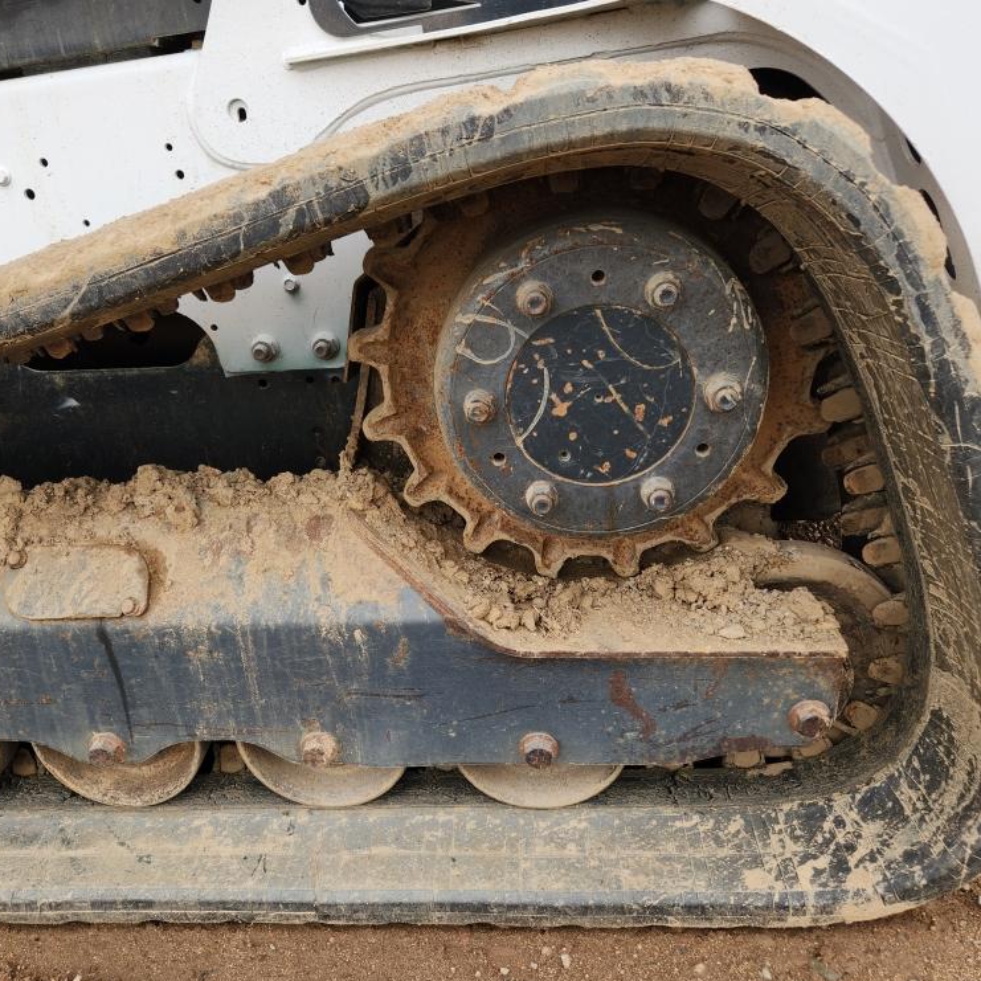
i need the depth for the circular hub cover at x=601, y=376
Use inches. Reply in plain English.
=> The circular hub cover at x=601, y=376 appears at a camera distance of 39.0 inches.
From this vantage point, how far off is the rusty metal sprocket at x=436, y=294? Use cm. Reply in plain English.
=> The distance from the camera to the rusty metal sprocket at x=436, y=294 is 102.1 centimeters.
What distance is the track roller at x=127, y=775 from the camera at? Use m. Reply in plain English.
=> The track roller at x=127, y=775 appears at a camera distance of 1.309 meters.
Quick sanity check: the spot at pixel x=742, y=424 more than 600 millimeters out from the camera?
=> Yes.
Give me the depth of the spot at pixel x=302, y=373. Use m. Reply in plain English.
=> Measured from the camera, the spot at pixel x=302, y=373 is 1.154 meters away.
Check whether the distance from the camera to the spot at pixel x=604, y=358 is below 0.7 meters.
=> No.
